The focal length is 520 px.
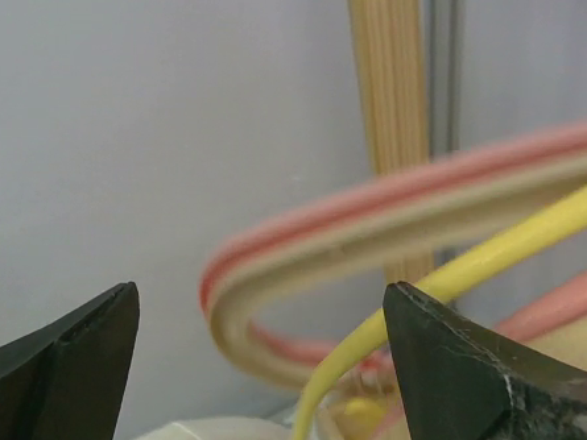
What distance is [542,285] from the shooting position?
0.59 meters

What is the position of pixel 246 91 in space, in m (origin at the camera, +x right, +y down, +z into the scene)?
(-0.046, -0.123, 0.497)

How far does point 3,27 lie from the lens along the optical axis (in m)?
0.38

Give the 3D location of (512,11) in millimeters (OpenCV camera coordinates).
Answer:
(205, -196, 496)

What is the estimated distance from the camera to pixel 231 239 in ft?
1.80

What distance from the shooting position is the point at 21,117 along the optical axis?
0.41m

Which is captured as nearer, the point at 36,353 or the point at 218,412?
the point at 36,353

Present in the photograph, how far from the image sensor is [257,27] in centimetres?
47.9

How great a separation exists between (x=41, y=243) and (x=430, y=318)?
1.399ft

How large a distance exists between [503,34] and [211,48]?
28.3 cm

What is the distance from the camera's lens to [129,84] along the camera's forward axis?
0.44 m

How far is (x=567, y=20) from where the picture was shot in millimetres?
453

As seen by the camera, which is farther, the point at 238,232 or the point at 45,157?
the point at 238,232

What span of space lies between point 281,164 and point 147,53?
0.18 metres

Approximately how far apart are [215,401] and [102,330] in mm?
552

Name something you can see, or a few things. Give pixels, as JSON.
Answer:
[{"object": "pink hangers", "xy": [430, 186]}]

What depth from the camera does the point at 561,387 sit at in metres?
0.08
